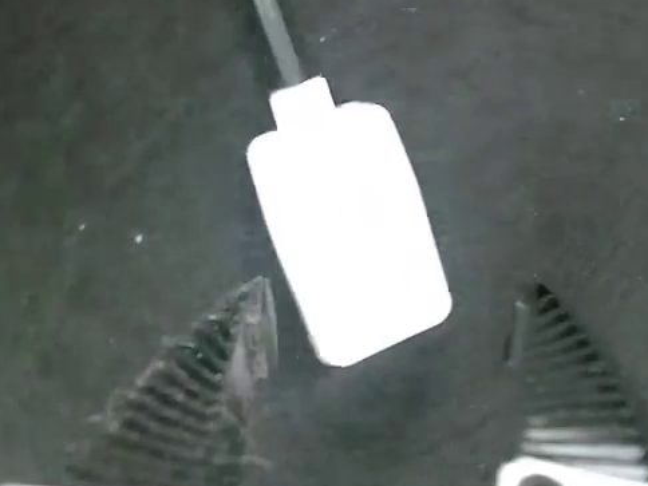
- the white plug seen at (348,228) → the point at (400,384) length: 5 cm
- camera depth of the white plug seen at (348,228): 13 cm
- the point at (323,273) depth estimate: 13 cm
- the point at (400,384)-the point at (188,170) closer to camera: The point at (188,170)
